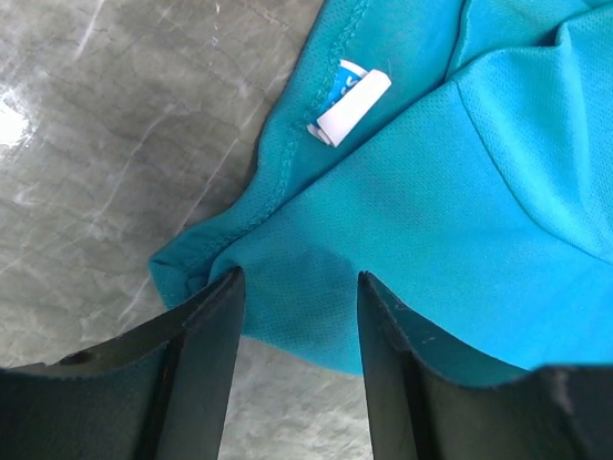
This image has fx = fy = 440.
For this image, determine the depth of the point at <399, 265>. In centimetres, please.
17.2 cm
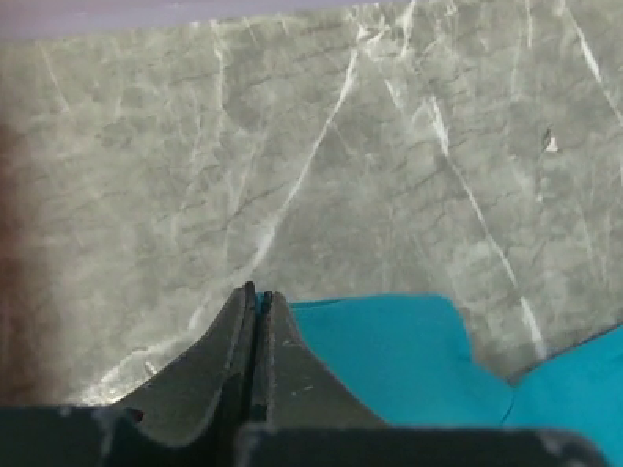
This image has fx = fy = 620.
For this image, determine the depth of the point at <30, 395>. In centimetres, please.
25.1 cm
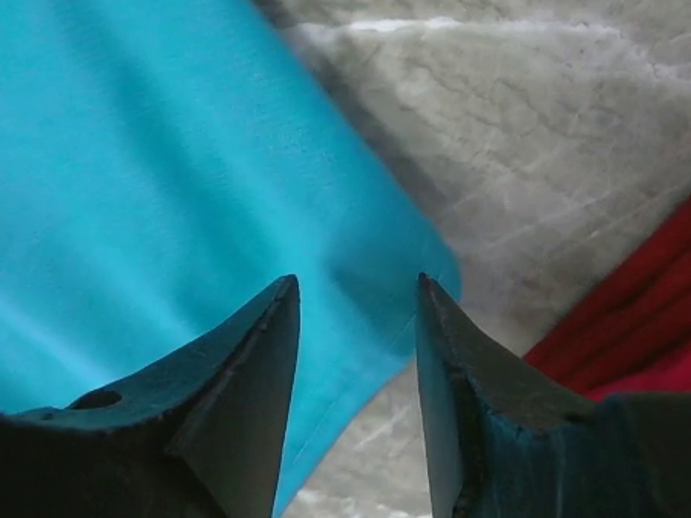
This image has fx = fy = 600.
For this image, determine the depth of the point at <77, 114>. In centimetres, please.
17.1 cm
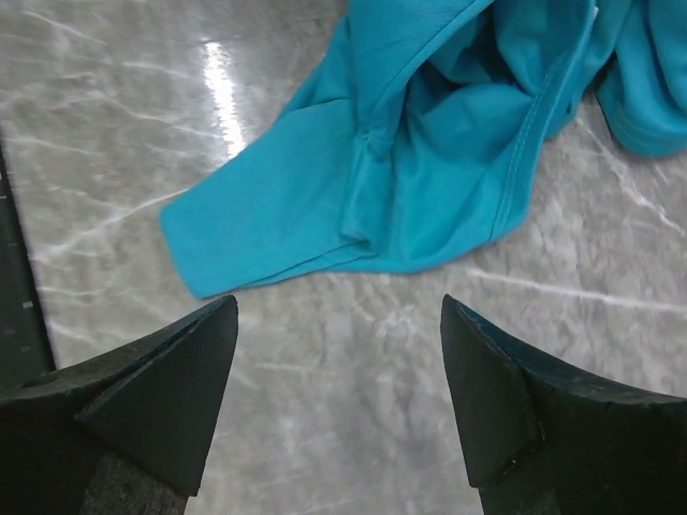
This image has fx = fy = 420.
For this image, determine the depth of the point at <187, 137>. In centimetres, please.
24.3 cm
